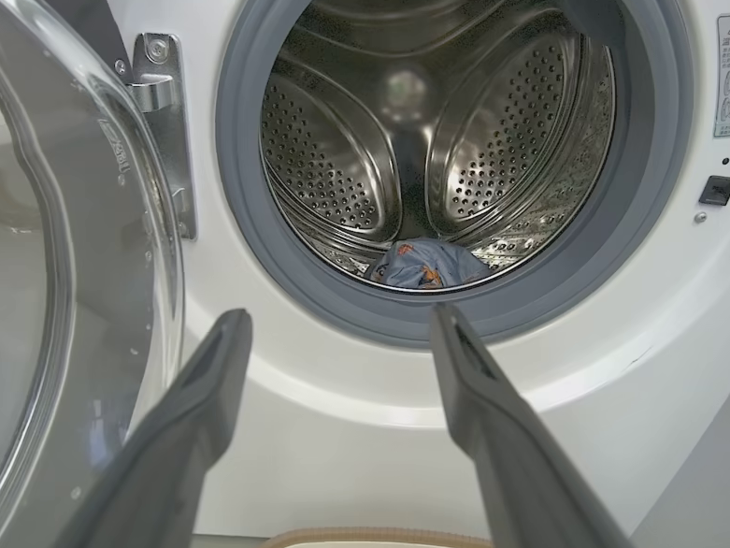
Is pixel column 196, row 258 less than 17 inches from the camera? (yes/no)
Yes

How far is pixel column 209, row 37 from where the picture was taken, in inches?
10 inches

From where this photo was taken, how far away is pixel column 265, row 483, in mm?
456 millimetres

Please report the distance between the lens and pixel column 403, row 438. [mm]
428 millimetres

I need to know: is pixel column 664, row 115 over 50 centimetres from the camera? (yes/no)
No

